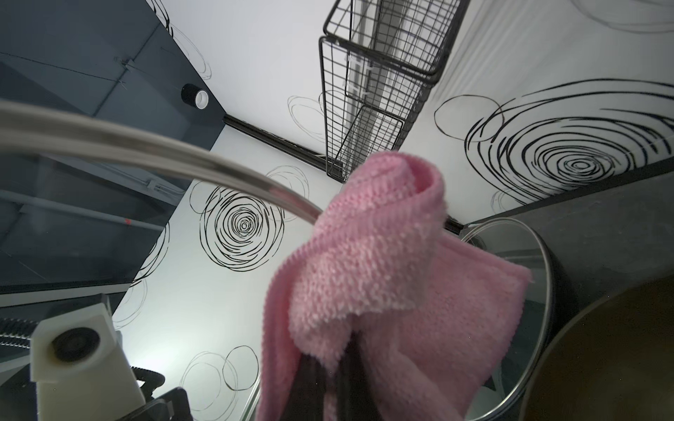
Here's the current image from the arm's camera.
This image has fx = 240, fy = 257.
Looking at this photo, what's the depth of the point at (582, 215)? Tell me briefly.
Approximately 368 millimeters.

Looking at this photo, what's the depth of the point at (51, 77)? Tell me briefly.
Approximately 1837 millimeters.

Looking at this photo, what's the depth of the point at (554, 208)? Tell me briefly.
Approximately 428 millimeters.

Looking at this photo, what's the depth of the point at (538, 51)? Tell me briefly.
Approximately 287 millimeters.

